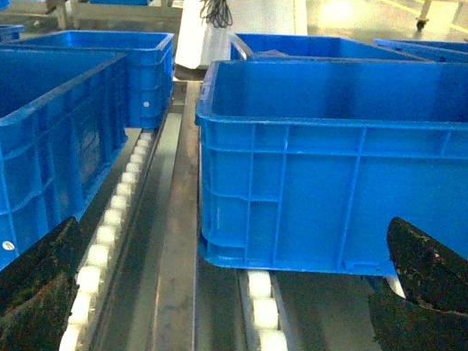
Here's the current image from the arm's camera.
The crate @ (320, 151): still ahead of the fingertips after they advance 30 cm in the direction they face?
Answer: No
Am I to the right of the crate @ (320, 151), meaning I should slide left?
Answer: No
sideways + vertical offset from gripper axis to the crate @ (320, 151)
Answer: 9.2 cm right, 8.9 cm down
